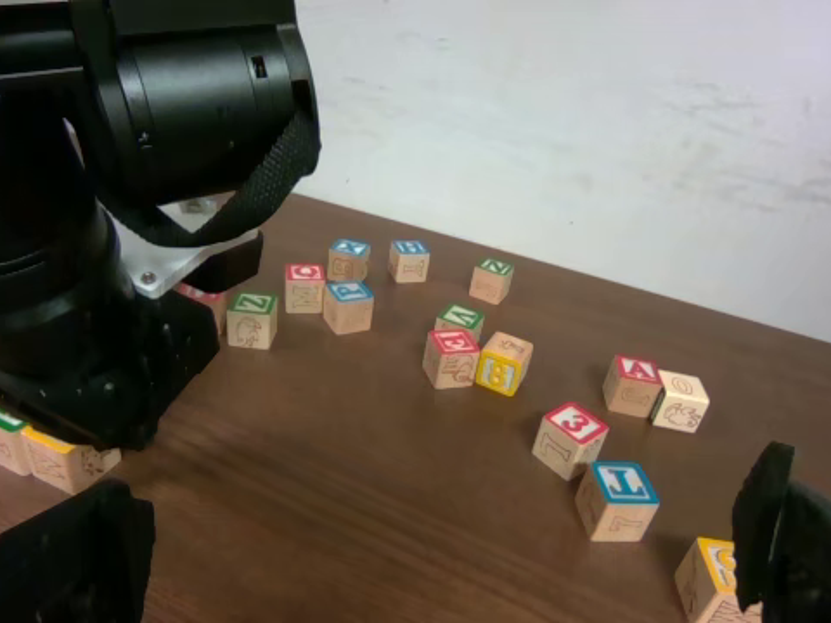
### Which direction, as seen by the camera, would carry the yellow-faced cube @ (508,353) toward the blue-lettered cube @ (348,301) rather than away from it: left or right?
left

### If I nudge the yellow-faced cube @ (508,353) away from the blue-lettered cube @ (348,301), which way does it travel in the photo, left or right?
right

